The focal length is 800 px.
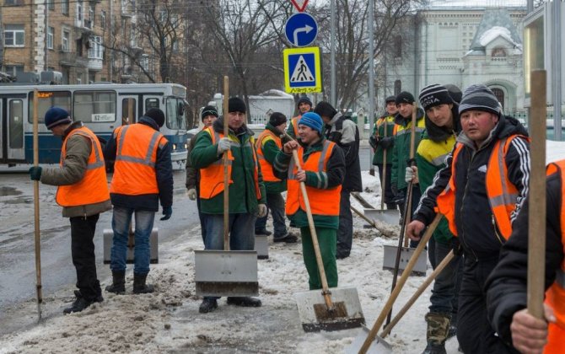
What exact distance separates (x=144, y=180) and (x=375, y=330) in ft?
10.8

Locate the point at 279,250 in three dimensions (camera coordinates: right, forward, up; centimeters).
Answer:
(-4, 980, -91)

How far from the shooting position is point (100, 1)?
6103 centimetres

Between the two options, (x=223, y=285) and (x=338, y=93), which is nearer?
(x=223, y=285)

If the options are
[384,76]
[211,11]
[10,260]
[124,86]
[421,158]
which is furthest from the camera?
[384,76]

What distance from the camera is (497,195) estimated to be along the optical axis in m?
3.73

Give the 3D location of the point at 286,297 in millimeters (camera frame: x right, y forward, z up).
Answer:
(35, 7273, -1093)

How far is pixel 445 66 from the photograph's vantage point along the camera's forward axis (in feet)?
262

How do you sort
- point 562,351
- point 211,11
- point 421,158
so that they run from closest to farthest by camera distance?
point 562,351, point 421,158, point 211,11

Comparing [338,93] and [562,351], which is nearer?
[562,351]

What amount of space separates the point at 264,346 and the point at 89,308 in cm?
178

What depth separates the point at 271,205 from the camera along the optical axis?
10547mm

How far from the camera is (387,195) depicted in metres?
12.3

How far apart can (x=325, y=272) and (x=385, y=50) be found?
111 ft

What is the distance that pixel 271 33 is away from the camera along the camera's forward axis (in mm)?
35312

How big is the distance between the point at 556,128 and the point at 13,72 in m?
52.4

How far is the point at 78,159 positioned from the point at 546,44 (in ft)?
12.7

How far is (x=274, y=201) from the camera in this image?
10539 mm

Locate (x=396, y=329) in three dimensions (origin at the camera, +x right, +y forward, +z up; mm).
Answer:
(869, 6078, -1157)

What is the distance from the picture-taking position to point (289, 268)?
28.0 feet

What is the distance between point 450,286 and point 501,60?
75.7 meters

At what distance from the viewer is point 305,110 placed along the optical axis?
10.7m

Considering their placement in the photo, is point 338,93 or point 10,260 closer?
point 10,260
